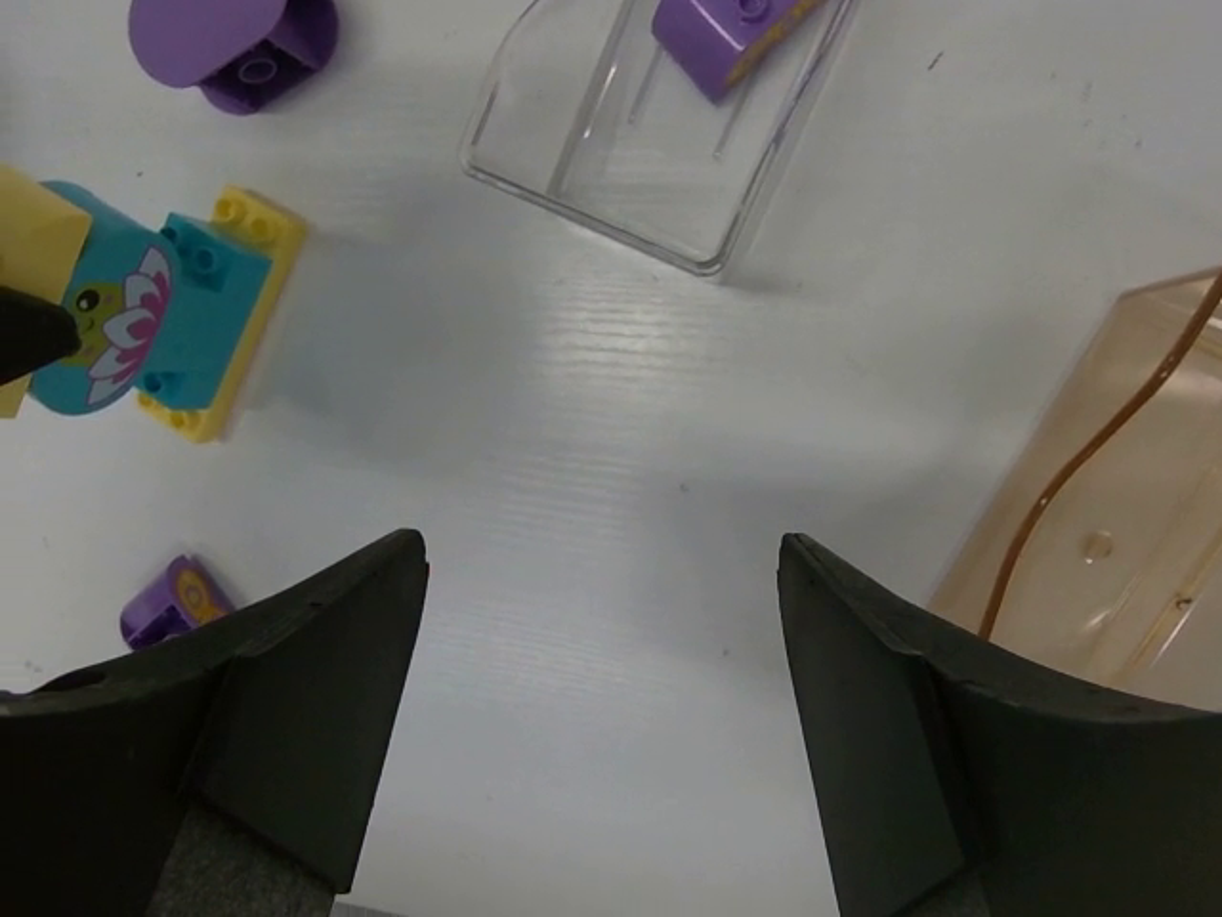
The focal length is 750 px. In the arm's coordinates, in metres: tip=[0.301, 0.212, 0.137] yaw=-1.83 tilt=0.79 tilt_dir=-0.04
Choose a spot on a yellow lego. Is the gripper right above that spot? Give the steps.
Yellow lego: at (44, 230)
Spot straight below the gripper: (688, 473)
Gap right in the picture ≈ -0.157 m
Gap up in the picture ≈ 0.073 m
Picture right, in the arm's axes = (cos(yaw), sin(yaw)) = (cos(-1.83), sin(-1.83)) = (-0.256, -0.967)
Picture up, in the arm's axes = (-sin(yaw), cos(yaw)) = (0.967, -0.256)
Move = gap right × picture right + gap up × picture up = -0.157 × (-0.256, -0.967) + 0.073 × (0.967, -0.256) = (0.111, 0.133) m
New position = tip + move = (0.301, 0.212) + (0.111, 0.133) = (0.412, 0.345) m
Length of the move = √(0.111² + 0.133²) = 0.173 m
Lined up (within 0.02 m)? 0.173 ≥ 0.02, so no
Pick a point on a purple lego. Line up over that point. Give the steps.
Purple lego: at (239, 48)
Spot straight below the gripper: (688, 473)
Gap right in the picture ≈ -0.145 m
Gap up in the picture ≈ 0.142 m
Picture right, in the arm's axes = (cos(yaw), sin(yaw)) = (cos(-1.83), sin(-1.83)) = (-0.256, -0.967)
Picture up, in the arm's axes = (-sin(yaw), cos(yaw)) = (0.967, -0.256)
Move = gap right × picture right + gap up × picture up = -0.145 × (-0.256, -0.967) + 0.142 × (0.967, -0.256) = (0.174, 0.104) m
New position = tip + move = (0.301, 0.212) + (0.174, 0.104) = (0.475, 0.316) m
Length of the move = √(0.174² + 0.104²) = 0.203 m
Lined up before moving (within 0.02 m)? 0.203 ≥ 0.02, so no
